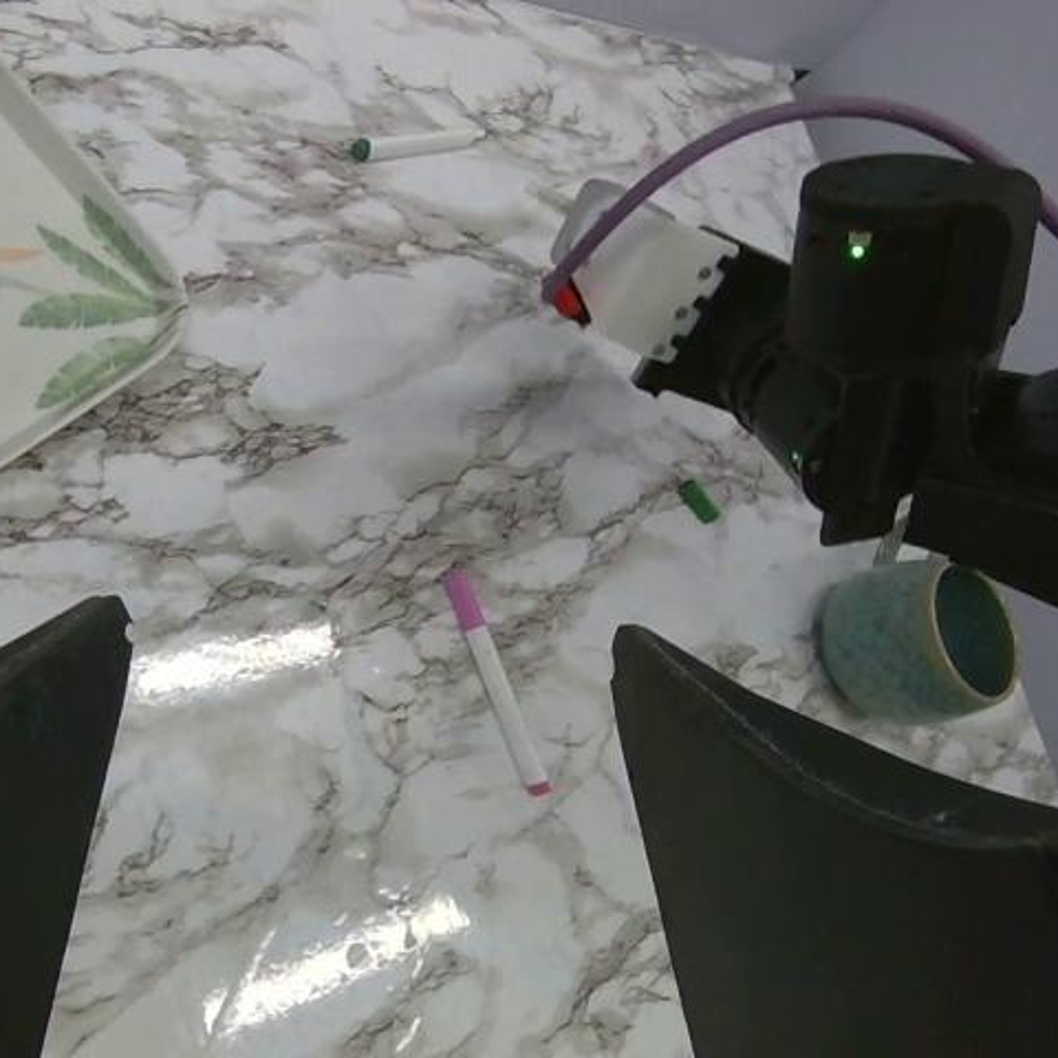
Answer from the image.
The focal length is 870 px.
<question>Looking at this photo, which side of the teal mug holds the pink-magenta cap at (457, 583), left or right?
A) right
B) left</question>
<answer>B)</answer>
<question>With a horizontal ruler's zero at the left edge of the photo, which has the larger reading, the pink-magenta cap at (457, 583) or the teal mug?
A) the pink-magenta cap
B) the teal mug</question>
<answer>B)</answer>
